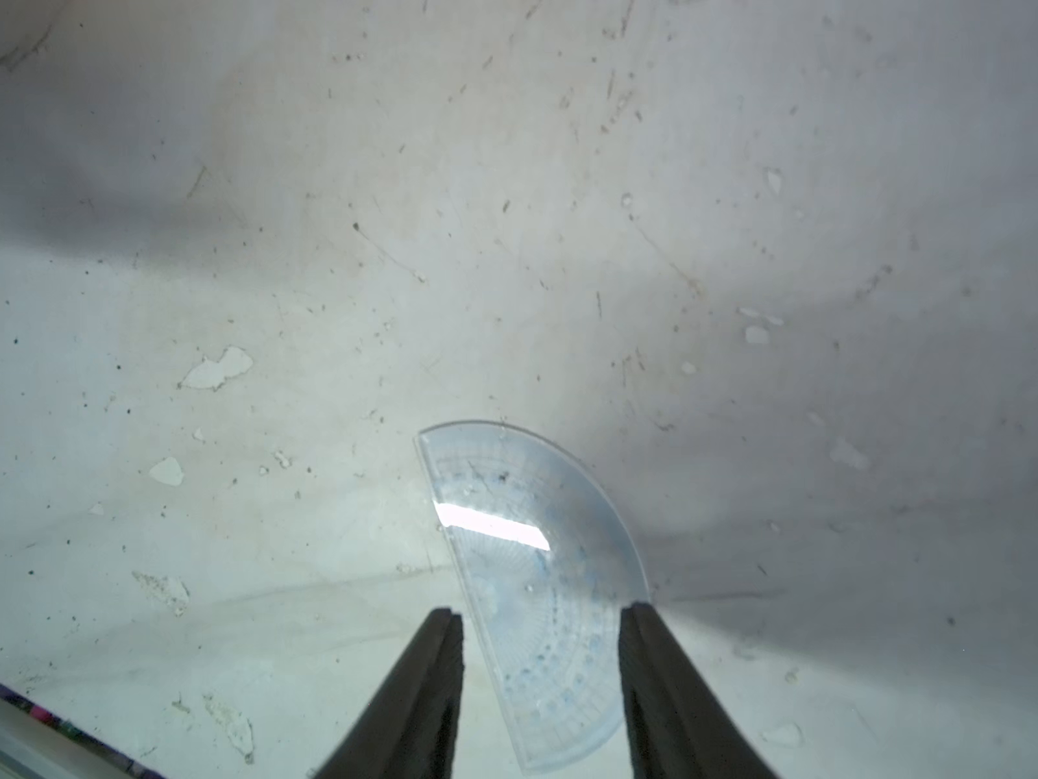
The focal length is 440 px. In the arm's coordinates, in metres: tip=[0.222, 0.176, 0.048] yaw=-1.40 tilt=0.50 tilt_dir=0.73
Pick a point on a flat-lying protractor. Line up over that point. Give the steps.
Flat-lying protractor: at (527, 586)
Where the gripper would land: (574, 557)
Error right in the image: about -0.014 m
Error up in the image: about -0.011 m
Image right, in the arm's axes = (cos(yaw), sin(yaw)) = (cos(-1.40), sin(-1.40)) = (0.170, -0.985)
Image up, in the arm's axes = (-sin(yaw), cos(yaw)) = (0.985, 0.170)
Move = error right * image right + error up * image up = -0.014 * (0.170, -0.985) + (-0.011) * (0.985, 0.170) = (-0.013, 0.012) m
Goal = tip + move = (0.222, 0.176) + (-0.013, 0.012) = (0.209, 0.188) m
Distance to move = sqrt((-0.013)^2 + 0.012^2) = 0.018 m
Lined up before the move (within 0.02 m)? 0.018 < 0.02, so yes
